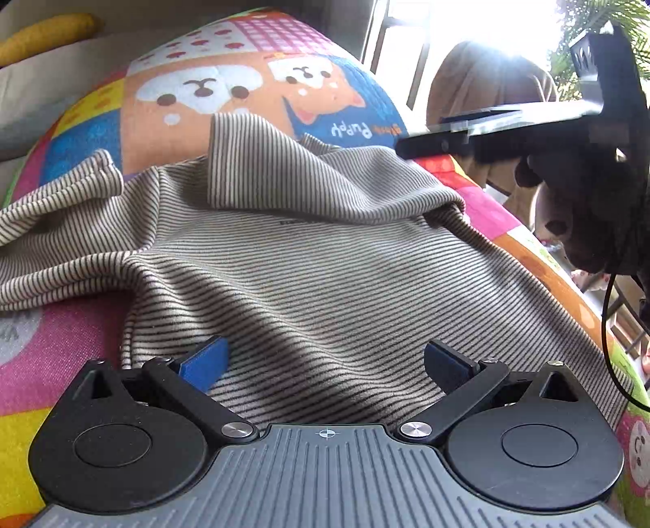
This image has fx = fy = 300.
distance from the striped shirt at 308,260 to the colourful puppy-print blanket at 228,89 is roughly 9.7 inches
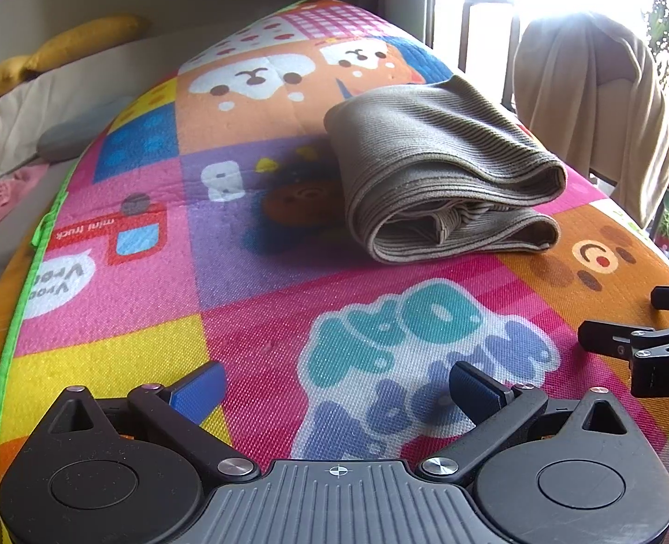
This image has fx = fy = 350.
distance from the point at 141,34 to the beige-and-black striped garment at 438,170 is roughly 45.5 inches
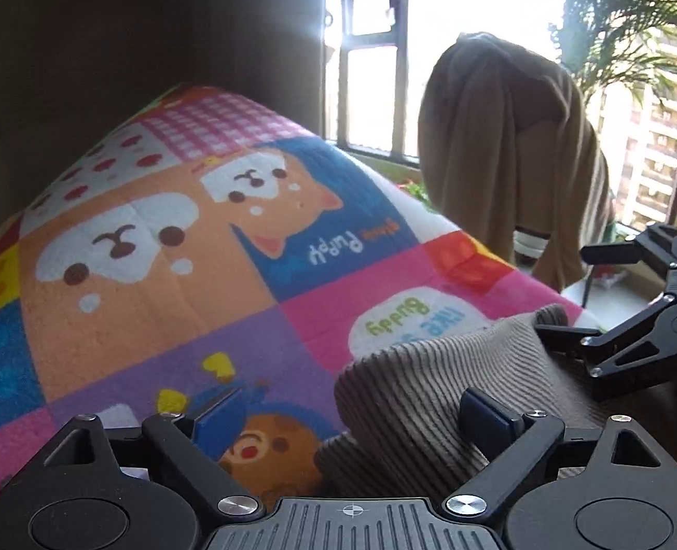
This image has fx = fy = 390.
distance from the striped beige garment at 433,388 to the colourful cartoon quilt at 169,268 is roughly 9.2 inches
